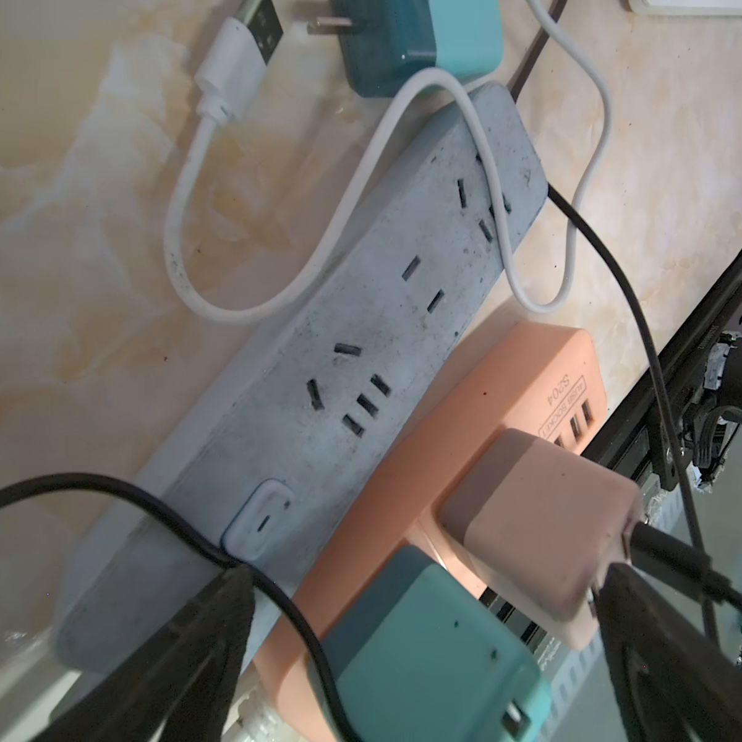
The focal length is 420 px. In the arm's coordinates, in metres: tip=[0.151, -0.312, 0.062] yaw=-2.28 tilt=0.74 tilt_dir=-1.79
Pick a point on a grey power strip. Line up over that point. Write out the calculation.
Grey power strip: pixel (276, 449)
Going straight down, the gripper lands at: (363, 546)
Offset right in the picture ≈ -0.022 m
Offset up in the picture ≈ 0.031 m
Picture right, in the arm's axes = (cos(yaw), sin(yaw)) = (cos(-2.28), sin(-2.28)) = (-0.651, -0.759)
Picture up, in the arm's axes = (-sin(yaw), cos(yaw)) = (0.759, -0.651)
Move = offset right · picture right + offset up · picture up = -0.022 · (-0.651, -0.759) + 0.031 · (0.759, -0.651) = (0.038, -0.003) m
Goal = tip + move = (0.151, -0.312) + (0.038, -0.003) = (0.189, -0.315) m
Distance to move = √(0.038² + (-0.003)²) = 0.038 m
Already lined up (within 0.02 m)? 0.038 ≥ 0.02, so no
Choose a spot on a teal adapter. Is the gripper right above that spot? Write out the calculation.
Teal adapter: pixel (400, 37)
Going straight down, the gripper lands at: (363, 546)
Offset right in the picture ≈ 0.016 m
Offset up in the picture ≈ 0.126 m
Picture right, in the arm's axes = (cos(yaw), sin(yaw)) = (cos(-2.28), sin(-2.28)) = (-0.651, -0.759)
Picture up, in the arm's axes = (-sin(yaw), cos(yaw)) = (0.759, -0.651)
Move = offset right · picture right + offset up · picture up = 0.016 · (-0.651, -0.759) + 0.126 · (0.759, -0.651) = (0.085, -0.094) m
Goal = tip + move = (0.151, -0.312) + (0.085, -0.094) = (0.236, -0.406) m
Distance to move = √(0.085² + (-0.094)²) = 0.127 m
Lined up (within 0.02 m)? 0.127 ≥ 0.02, so no
